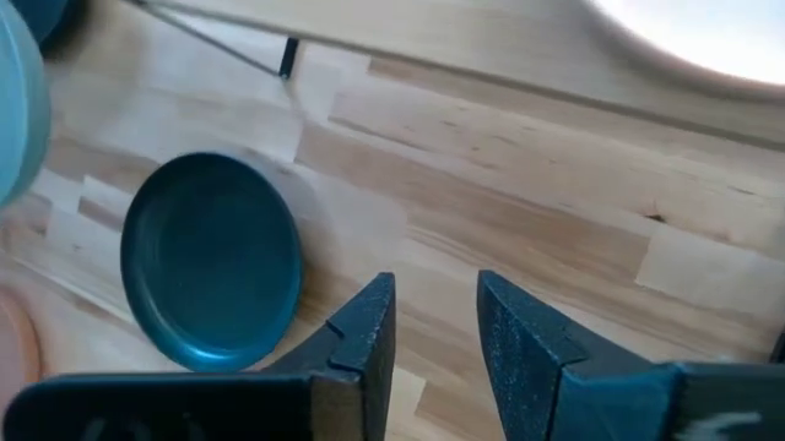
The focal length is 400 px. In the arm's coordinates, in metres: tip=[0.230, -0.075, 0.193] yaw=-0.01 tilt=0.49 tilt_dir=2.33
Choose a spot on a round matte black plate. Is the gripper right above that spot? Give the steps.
Round matte black plate: pixel (211, 256)
Spot straight below the gripper: (509, 240)
Offset right in the picture ≈ -0.273 m
Offset up in the picture ≈ -0.020 m
Picture right, in the arm's axes = (cos(yaw), sin(yaw)) = (cos(-0.01), sin(-0.01)) = (1.000, -0.010)
Picture up, in the arm's axes = (-sin(yaw), cos(yaw)) = (0.010, 1.000)
Move = offset right × picture right + offset up × picture up = -0.273 × (1.000, -0.010) + (-0.020) × (0.010, 1.000) = (-0.273, -0.017) m
Goal = tip + move = (0.230, -0.075) + (-0.273, -0.017) = (-0.043, -0.092) m
Distance to move = √((-0.273)² + (-0.017)²) = 0.274 m
Lined up (within 0.02 m)? 0.274 ≥ 0.02, so no
